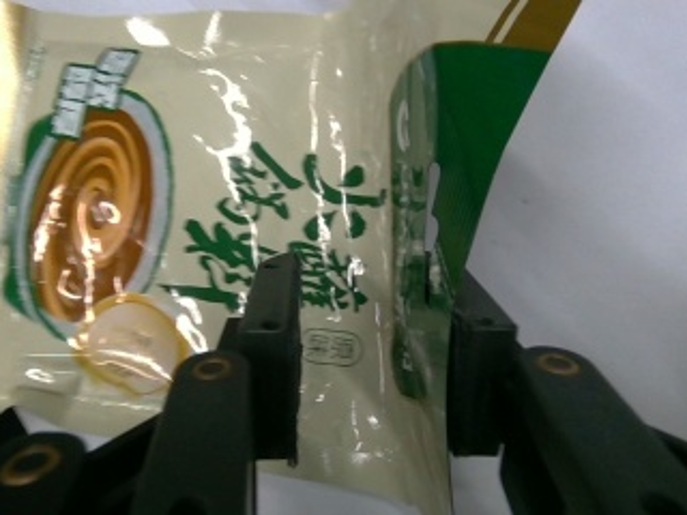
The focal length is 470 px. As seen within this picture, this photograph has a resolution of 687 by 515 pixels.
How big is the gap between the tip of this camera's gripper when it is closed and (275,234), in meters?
0.027

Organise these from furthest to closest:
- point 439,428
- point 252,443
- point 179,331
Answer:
1. point 179,331
2. point 439,428
3. point 252,443

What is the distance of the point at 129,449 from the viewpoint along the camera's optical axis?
0.063 meters

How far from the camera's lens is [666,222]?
12.0cm

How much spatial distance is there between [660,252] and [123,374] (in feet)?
0.454

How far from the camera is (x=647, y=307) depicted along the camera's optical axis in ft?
0.387

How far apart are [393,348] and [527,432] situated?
5.9 centimetres

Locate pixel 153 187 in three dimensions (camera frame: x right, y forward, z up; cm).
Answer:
(-5.1, 12.3, 1.9)

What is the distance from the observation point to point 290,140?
0.438 feet

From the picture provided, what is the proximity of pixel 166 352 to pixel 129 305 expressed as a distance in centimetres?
1.6

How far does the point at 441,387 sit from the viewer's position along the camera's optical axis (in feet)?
0.258

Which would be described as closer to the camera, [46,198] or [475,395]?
[475,395]

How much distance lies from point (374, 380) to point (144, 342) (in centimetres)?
6.0

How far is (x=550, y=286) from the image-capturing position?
121 mm

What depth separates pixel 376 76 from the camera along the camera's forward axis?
135 mm

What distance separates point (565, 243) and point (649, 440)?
0.247 feet

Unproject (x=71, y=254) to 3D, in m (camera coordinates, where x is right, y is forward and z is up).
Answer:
(-0.073, 0.120, 0.001)

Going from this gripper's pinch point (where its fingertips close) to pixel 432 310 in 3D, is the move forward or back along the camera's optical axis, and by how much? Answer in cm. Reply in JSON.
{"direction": "back", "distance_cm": 3.2}

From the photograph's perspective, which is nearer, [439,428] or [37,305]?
[439,428]

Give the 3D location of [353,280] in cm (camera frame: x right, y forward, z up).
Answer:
(0.2, 12.7, -0.6)

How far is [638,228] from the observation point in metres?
0.121

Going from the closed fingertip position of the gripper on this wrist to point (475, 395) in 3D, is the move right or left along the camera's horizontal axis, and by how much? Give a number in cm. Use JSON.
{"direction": "right", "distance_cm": 1.9}

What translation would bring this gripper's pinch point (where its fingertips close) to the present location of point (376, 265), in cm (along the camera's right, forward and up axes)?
(0.7, 1.5, 0.5)

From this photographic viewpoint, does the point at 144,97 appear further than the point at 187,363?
Yes

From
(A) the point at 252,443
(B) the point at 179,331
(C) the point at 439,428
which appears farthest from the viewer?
(B) the point at 179,331

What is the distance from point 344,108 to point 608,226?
0.076 metres

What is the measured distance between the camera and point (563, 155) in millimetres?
125
